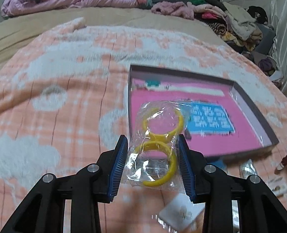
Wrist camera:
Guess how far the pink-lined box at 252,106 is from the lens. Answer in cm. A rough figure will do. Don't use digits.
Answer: thirty-two centimetres
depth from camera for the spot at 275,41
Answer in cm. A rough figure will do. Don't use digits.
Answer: one hundred twenty centimetres
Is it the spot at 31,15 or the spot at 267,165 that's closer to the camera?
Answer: the spot at 267,165
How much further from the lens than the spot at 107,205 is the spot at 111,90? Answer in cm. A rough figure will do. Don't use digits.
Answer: fourteen centimetres
